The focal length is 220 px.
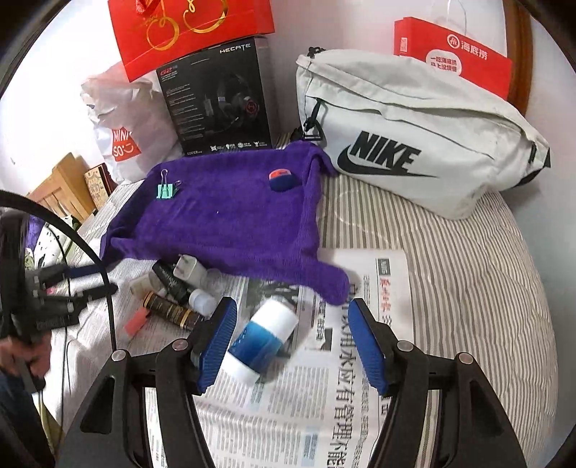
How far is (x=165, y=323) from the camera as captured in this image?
0.695ft

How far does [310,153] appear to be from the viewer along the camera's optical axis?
0.308 m

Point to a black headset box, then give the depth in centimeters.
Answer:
(220, 100), 33.3 centimeters

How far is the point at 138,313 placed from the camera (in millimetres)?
209

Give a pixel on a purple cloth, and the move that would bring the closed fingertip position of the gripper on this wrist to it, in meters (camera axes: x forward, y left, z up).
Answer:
(230,220), offset (0.164, 0.086, 0.071)

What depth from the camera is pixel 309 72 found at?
24.4 centimetres

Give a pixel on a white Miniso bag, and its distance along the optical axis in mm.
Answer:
[122, 133], 310 mm

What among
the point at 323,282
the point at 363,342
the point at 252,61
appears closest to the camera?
the point at 363,342

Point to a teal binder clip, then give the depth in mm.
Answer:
[166,190], 346 mm

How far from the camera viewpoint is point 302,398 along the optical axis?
15.5 centimetres

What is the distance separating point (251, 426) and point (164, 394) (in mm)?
140

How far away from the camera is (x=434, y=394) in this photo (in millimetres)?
136

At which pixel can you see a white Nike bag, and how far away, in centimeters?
[414,133], 21.4 centimeters

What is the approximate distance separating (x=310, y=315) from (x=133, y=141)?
17.83 inches

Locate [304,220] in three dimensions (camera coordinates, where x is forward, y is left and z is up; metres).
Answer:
(0.239, -0.013, 0.027)

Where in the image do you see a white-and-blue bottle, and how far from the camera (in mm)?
(262,338), 166 mm

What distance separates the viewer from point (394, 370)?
2.56 inches

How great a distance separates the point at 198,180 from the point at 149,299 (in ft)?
0.801

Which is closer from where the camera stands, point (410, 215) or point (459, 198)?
point (459, 198)

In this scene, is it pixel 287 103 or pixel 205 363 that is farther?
pixel 287 103

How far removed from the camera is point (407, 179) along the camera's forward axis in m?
0.254

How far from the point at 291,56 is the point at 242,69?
12.6cm

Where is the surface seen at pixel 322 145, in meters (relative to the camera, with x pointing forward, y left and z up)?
(0.308, -0.045, 0.149)
